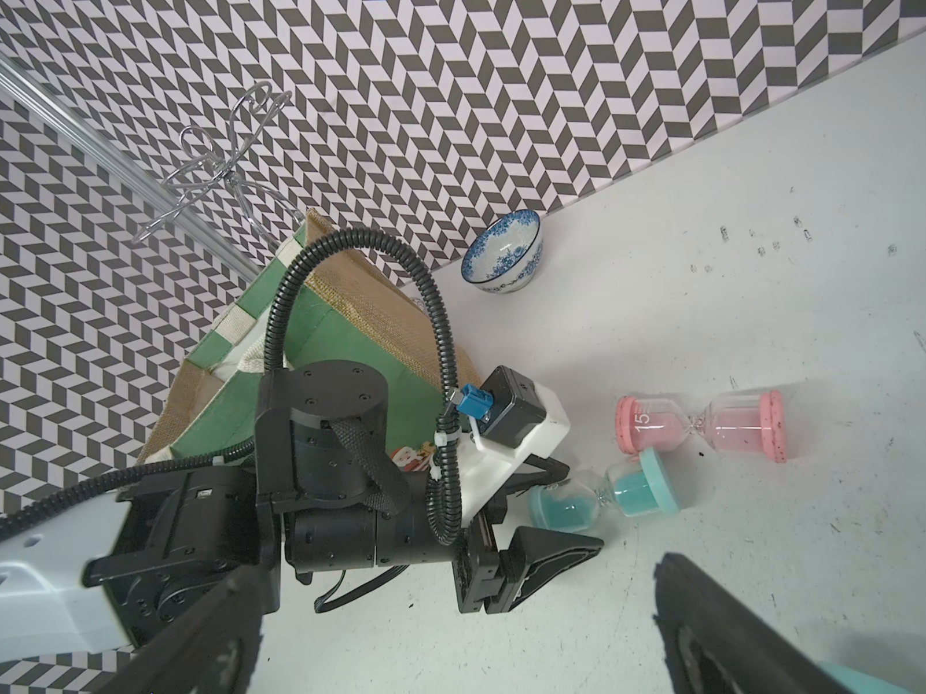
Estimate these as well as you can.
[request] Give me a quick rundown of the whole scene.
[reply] A black and white robot arm is reaching over a pale, scuffed tabletop with its gripper beside a sand timer, and a second sand timer lies nearby. Behind the arm are a fabric-looking container, a patterned bowl and a twisted metal wire object. The backdrop is covered in a black and white geometric pattern.
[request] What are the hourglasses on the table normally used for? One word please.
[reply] Timing
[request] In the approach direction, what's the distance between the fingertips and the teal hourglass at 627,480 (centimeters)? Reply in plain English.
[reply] Around 14.8 centimeters to go.
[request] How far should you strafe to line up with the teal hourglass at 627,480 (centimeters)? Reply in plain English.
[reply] Maybe 13.3 centimeters right.
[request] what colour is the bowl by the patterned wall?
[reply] The bowl is white with a blue pattern.
